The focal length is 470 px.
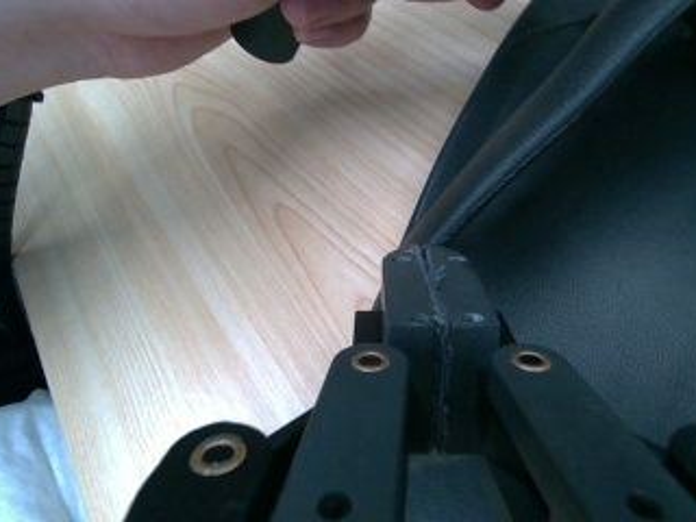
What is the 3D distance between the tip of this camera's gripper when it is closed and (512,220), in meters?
0.048

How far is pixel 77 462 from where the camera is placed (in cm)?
19.0

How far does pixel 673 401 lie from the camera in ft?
0.304

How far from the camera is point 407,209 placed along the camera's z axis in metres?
0.169

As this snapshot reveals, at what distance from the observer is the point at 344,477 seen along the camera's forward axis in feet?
0.166

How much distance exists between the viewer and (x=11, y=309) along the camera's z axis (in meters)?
0.255

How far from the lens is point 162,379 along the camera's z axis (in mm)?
188

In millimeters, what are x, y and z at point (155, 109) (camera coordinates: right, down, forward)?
(-103, -81, 262)

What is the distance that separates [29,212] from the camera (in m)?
0.275

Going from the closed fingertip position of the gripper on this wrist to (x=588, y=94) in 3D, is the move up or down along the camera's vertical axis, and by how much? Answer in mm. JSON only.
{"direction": "up", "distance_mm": 39}

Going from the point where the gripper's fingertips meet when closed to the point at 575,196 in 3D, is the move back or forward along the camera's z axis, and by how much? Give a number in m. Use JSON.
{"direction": "forward", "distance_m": 0.021}

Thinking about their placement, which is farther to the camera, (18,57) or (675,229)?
(18,57)

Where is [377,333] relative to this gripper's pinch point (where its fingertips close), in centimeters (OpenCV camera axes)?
(-1.2, 0.7, -2.5)

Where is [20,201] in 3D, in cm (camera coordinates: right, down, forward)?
(-18.7, -3.4, 28.4)

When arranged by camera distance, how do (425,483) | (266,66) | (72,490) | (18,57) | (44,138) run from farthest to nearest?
(44,138) > (266,66) > (72,490) > (18,57) > (425,483)

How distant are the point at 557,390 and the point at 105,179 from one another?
0.256 metres

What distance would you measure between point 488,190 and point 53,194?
0.835 ft

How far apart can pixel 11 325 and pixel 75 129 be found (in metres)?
0.116

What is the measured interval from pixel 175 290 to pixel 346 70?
0.396 feet

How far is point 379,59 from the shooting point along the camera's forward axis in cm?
20.5

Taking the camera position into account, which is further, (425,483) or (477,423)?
(425,483)

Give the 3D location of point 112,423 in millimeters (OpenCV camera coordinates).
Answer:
(-91, 63, 190)

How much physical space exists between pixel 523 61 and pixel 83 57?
5.84 inches

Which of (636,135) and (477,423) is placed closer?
(477,423)

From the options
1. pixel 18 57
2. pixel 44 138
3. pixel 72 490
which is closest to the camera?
pixel 18 57

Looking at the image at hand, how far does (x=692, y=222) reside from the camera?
0.361 ft
